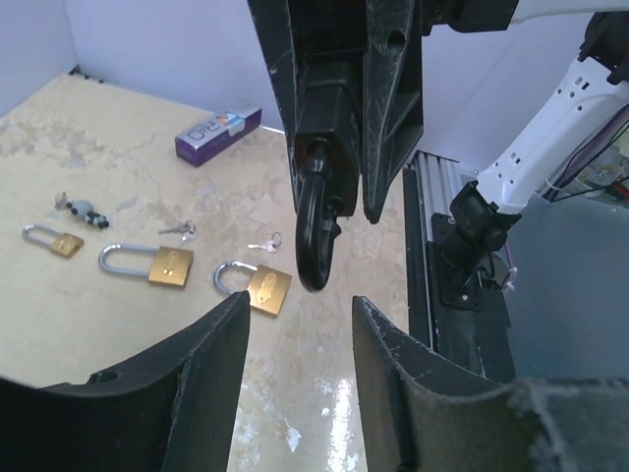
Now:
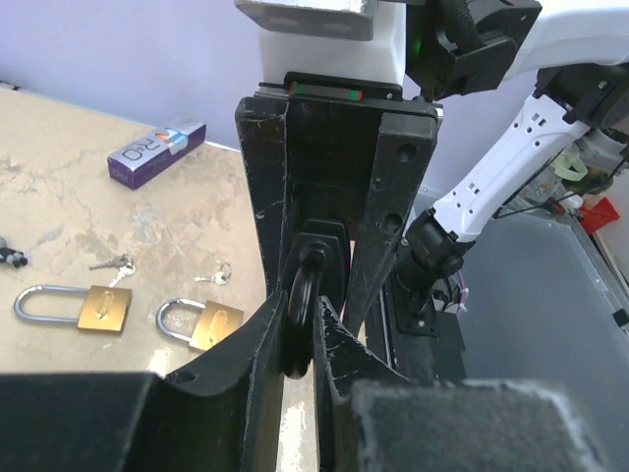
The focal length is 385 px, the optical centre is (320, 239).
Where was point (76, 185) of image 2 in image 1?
[148, 162]
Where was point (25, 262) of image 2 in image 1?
[107, 224]
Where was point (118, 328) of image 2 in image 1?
[181, 283]
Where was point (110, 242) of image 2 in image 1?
[176, 211]
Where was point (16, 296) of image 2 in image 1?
[100, 251]
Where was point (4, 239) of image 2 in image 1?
[91, 205]
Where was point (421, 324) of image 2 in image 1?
[464, 298]
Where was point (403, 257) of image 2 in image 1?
[448, 234]
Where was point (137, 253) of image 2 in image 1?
[198, 221]
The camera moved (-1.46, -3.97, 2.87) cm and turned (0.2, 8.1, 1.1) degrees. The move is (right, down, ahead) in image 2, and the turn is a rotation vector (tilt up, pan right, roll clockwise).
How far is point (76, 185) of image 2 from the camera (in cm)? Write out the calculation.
In image 1: (148, 162)
Lens distortion: small
Corrected for the turn = (148, 162) rotated by (-0.2, -8.1, -1.1) degrees = (76, 162)
Shift in y = 162 − 185 = -23 px
Pixels from centre = 162 − 239 = -77 px
Depth = (focal length × move down − pixels from centre × move ahead) / shift = (385 × (-3.97) − (-77) × 2.87) / (-23) = (-1528.45 − (-220.99)) / (-23) = -1307.46 / (-23) = 56.8 cm
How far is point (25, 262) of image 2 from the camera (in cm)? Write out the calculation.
In image 1: (107, 224)
Lens distortion: small
Corrected for the turn = (107, 224) rotated by (-0.2, -8.1, -1.1) degrees = (29, 229)
Shift in y = 229 − 262 = -33 px
Pixels from centre = 229 − 239 = -10 px
Depth = (focal length × move down − pixels from centre × move ahead) / shift = (385 × (-3.97) − (-10) × 2.87) / (-33) = (-1528.45 − (-28.7)) / (-33) = -1499.75 / (-33) = 45.4 cm
